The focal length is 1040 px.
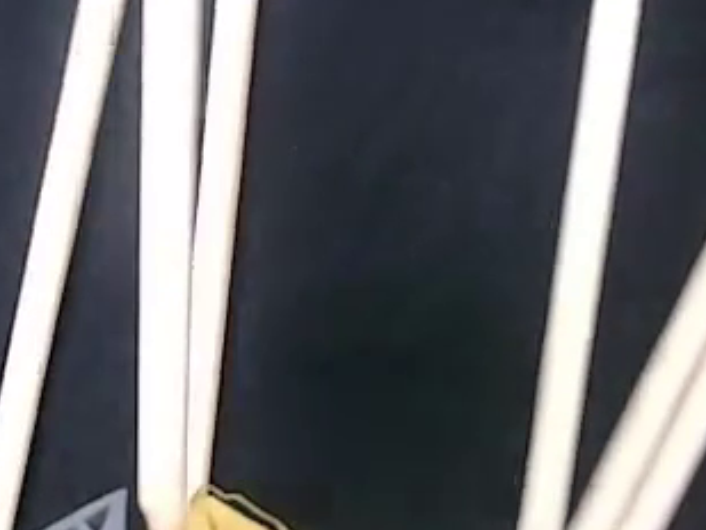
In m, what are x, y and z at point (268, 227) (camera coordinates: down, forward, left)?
(-0.005, 0.144, 0.012)

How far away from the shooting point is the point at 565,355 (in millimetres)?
150

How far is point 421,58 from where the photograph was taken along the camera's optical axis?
0.144 meters

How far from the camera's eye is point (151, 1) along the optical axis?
139 mm

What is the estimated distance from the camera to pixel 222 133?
142 millimetres

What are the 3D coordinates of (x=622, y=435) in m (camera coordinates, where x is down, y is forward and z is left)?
(0.024, 0.152, -0.038)

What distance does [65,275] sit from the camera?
0.142 metres

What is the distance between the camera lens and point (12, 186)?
140 millimetres

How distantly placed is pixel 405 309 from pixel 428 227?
1.2cm

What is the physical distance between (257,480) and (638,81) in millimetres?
75

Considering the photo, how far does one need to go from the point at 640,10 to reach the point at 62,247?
82mm

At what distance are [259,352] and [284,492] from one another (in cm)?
2.1

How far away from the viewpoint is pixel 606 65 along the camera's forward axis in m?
0.145

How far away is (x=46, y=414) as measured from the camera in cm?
14.4

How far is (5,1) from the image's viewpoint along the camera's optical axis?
13.8 centimetres

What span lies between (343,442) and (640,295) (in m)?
0.045

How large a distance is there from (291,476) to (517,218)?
4.8 centimetres

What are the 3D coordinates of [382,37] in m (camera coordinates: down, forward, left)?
(-0.030, 0.143, -0.004)
